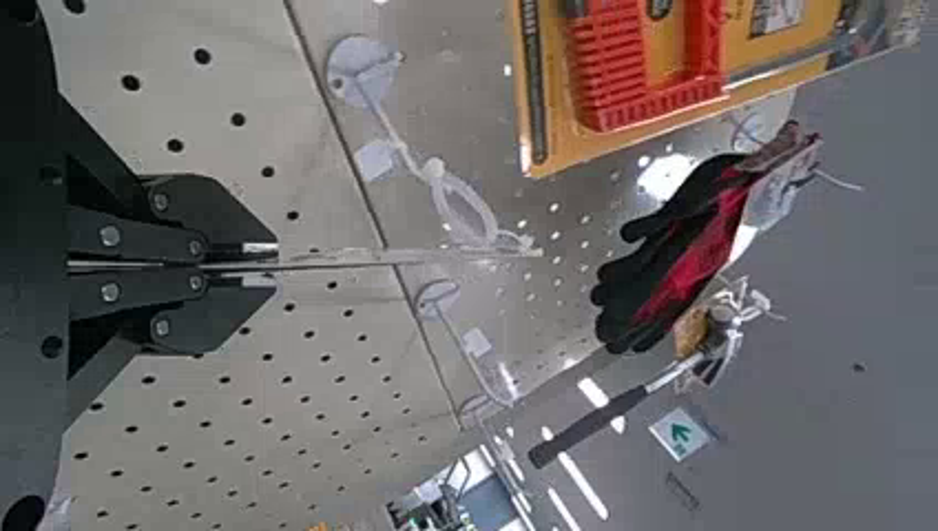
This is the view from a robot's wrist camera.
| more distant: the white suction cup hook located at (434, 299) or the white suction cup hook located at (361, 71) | the white suction cup hook located at (434, 299) |
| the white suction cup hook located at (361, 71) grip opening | 3.2 cm |
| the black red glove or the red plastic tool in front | the red plastic tool |
